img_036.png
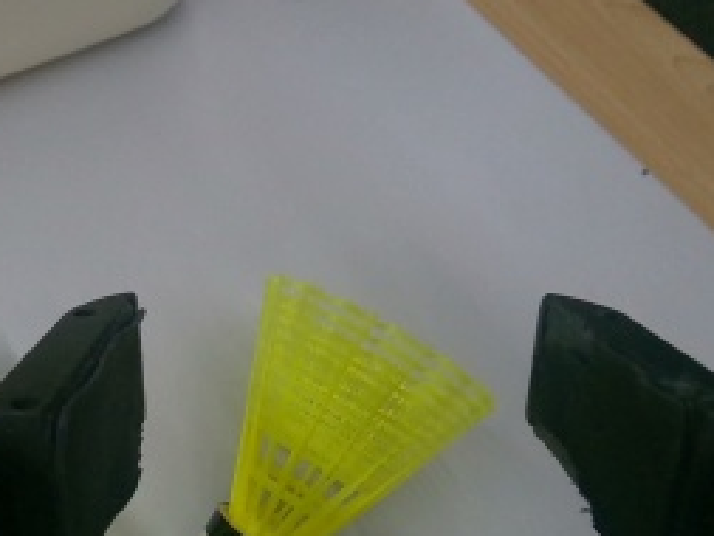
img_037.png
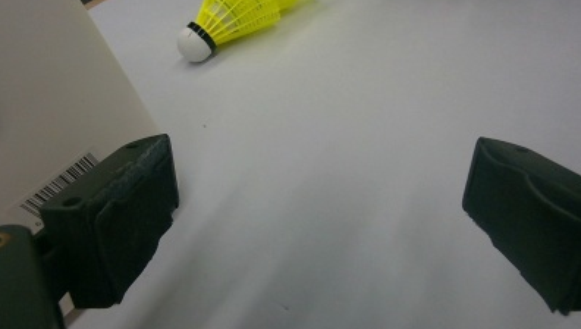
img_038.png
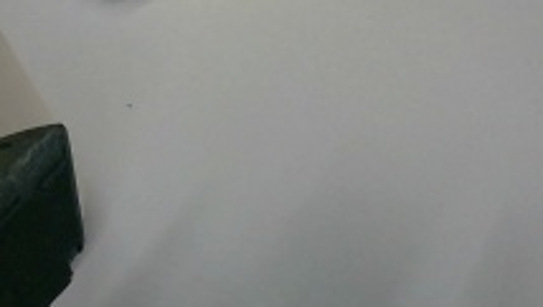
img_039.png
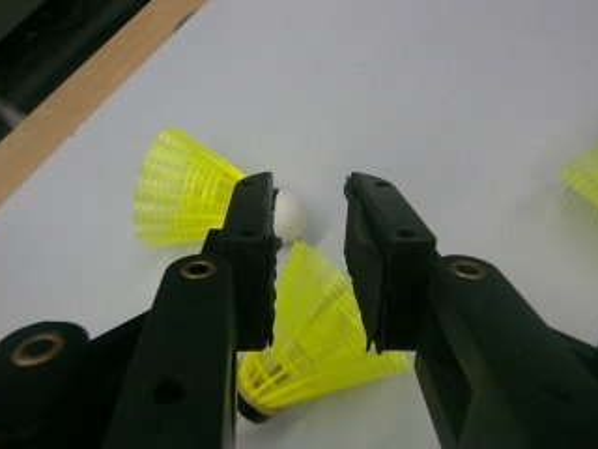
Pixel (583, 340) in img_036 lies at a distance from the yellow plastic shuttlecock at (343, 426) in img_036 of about 6.3 cm.
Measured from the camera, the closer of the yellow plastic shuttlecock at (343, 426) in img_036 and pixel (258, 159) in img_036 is the yellow plastic shuttlecock at (343, 426) in img_036.
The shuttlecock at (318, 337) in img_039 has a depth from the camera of 16.2 cm.
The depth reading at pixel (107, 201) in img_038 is 17.4 cm.
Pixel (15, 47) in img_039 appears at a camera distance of 155.9 cm.
